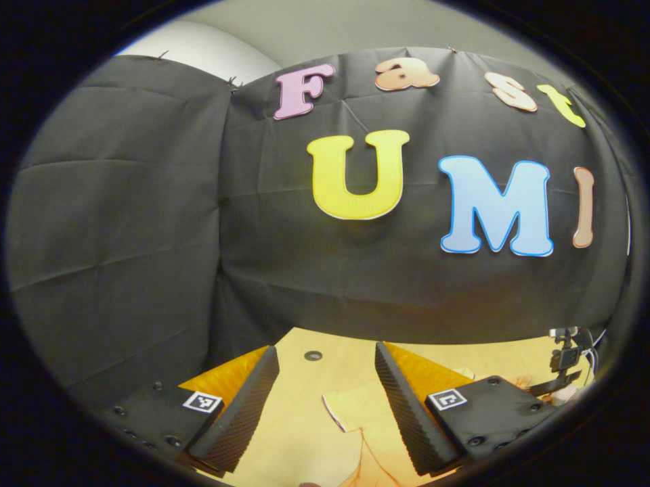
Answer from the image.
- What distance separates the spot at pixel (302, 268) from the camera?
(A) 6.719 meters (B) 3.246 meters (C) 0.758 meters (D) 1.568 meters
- C
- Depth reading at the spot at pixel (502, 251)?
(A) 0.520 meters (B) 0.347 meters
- A
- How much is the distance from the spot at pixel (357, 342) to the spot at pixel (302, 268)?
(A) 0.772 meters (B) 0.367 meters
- B
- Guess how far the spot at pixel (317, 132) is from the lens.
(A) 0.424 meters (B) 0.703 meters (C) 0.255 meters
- B
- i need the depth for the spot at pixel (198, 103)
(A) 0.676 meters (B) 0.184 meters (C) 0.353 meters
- A
